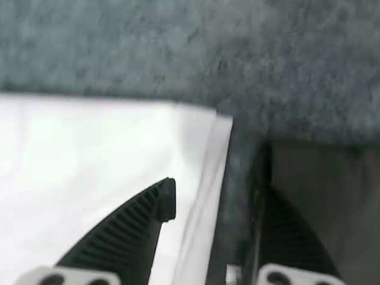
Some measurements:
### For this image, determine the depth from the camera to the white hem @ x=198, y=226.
about 16.9 centimeters

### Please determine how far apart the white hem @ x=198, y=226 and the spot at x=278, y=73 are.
about 10.0 centimeters

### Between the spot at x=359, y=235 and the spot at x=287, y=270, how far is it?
about 10.6 centimeters

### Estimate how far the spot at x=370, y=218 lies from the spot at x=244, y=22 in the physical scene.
about 12.5 centimeters

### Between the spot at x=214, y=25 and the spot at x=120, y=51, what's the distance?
about 4.9 centimeters

